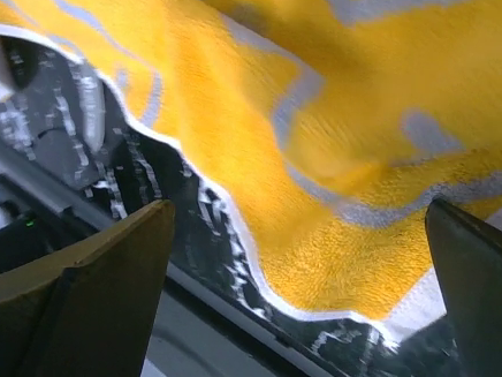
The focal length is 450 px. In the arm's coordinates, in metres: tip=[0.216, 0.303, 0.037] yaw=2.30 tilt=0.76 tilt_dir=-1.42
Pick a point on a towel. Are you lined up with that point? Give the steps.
Towel: pixel (358, 47)
Spot straight below the gripper: (331, 189)
Offset right in the image ≈ 0.004 m
Offset up in the image ≈ 0.050 m
Image right, in the arm's axes = (cos(yaw), sin(yaw)) = (cos(2.30), sin(2.30)) = (-0.666, 0.746)
Image up, in the arm's axes = (-sin(yaw), cos(yaw)) = (-0.746, -0.666)
Move = offset right * image right + offset up * image up = 0.004 * (-0.666, 0.746) + 0.050 * (-0.746, -0.666) = (-0.040, -0.030) m
Target = tip + move = (0.216, 0.303) + (-0.040, -0.030) = (0.176, 0.273) m
Distance to move = sqrt((-0.040)^2 + (-0.030)^2) = 0.050 m
Lined up (within 0.02 m)? 0.050 >= 0.02, so no
